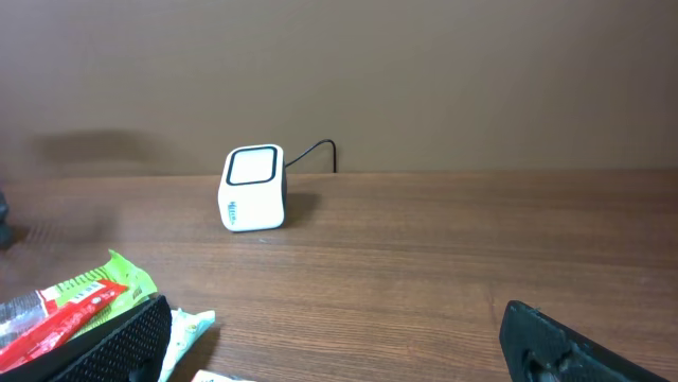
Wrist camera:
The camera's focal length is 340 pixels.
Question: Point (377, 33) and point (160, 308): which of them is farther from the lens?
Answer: point (377, 33)

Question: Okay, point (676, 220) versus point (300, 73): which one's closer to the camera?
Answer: point (676, 220)

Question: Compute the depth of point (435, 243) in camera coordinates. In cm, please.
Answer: 42.3

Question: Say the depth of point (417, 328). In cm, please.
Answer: 31.2

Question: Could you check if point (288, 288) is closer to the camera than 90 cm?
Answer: yes

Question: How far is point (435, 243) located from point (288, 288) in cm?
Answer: 18.6

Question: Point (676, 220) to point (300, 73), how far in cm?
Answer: 55.1

